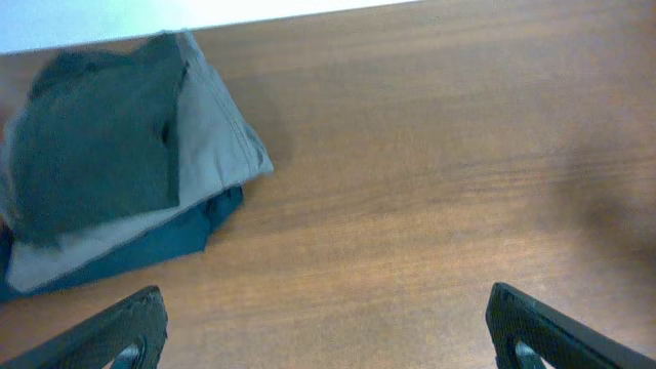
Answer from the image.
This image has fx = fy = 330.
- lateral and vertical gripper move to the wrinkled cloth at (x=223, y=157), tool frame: 11.2 cm left, then 5.6 cm down
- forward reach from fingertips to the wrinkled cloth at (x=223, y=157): 25.9 cm
